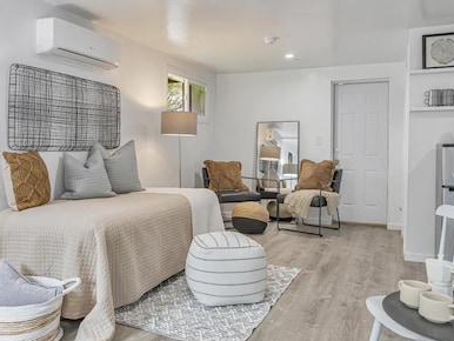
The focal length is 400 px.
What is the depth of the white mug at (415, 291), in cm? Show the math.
Opposite edges: (398, 289), (430, 289)
Actual size: about 10.1 cm
Size in the image = 430 - 398 = 32 px
Depth = focal length * actual size / size in the image = 400 * 10.1 / 32 = 126.2 cm
